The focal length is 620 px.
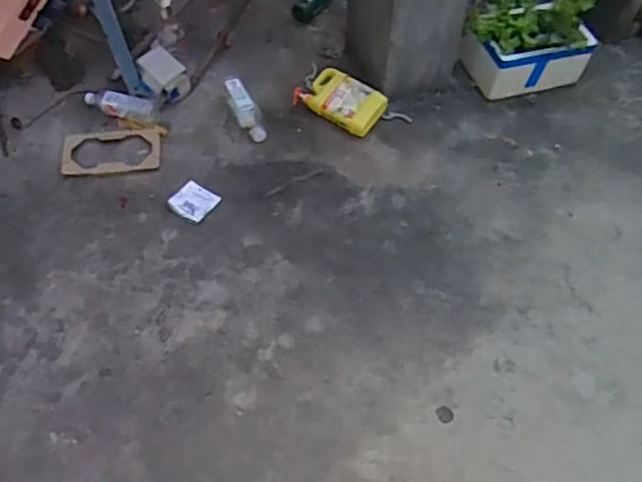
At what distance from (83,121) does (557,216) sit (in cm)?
137.0

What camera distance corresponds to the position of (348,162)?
1.766 meters

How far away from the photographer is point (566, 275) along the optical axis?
1.573m

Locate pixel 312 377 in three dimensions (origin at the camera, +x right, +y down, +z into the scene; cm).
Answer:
(-1.9, 30.8, 140.2)

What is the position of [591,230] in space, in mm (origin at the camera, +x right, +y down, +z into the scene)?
(725, -27, 1663)

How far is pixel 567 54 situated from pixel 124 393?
5.079 ft

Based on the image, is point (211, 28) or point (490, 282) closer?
point (490, 282)

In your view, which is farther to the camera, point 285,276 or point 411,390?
point 285,276

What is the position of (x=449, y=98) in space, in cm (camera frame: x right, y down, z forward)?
(39.0, -43.5, 188.3)

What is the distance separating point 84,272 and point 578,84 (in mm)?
1580

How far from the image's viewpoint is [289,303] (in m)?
1.521

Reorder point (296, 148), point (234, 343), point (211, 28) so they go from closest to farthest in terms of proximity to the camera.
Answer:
1. point (234, 343)
2. point (296, 148)
3. point (211, 28)

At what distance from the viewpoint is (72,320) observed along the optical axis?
4.930 feet

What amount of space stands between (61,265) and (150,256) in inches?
8.87

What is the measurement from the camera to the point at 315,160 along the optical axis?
1768 millimetres

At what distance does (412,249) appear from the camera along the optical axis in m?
1.588

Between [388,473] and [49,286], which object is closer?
[388,473]

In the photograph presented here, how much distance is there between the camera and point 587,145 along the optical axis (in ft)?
6.003

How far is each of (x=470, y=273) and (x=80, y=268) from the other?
0.988 meters

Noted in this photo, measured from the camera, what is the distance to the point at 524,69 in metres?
1.844

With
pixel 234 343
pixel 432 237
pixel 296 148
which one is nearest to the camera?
pixel 234 343

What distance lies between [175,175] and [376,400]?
2.693ft

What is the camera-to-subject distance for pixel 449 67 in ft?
6.109
